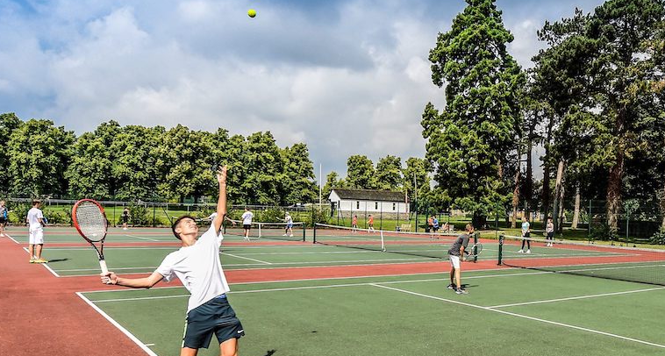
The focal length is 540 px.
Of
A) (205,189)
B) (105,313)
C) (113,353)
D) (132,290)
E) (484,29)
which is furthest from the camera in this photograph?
(205,189)

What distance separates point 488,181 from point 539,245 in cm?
1047

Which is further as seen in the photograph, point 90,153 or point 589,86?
point 90,153

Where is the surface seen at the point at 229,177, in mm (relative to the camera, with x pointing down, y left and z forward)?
(-54, 13200, 68908)

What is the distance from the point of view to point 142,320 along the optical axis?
9.45 metres

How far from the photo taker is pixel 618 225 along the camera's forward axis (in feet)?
146

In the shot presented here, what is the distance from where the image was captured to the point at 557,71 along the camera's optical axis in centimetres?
4457

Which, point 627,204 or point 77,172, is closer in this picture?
point 627,204

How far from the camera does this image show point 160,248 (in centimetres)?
2470

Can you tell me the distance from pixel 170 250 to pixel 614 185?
3509cm

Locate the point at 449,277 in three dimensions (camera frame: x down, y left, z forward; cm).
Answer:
(311, -366, 1680)

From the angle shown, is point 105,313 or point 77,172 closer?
point 105,313

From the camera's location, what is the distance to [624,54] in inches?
1709

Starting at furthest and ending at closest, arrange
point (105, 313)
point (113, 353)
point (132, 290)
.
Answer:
point (132, 290) > point (105, 313) > point (113, 353)

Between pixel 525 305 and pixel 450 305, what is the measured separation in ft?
6.00

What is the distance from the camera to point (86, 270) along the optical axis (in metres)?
15.9

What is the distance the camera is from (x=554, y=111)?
1834 inches

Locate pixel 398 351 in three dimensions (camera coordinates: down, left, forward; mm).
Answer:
(2500, -956, 7753)

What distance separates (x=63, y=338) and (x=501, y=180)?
47905mm

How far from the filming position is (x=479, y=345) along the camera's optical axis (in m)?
8.24

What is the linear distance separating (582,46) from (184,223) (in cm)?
4412

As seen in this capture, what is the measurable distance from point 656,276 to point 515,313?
1132 centimetres

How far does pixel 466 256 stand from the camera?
2434cm
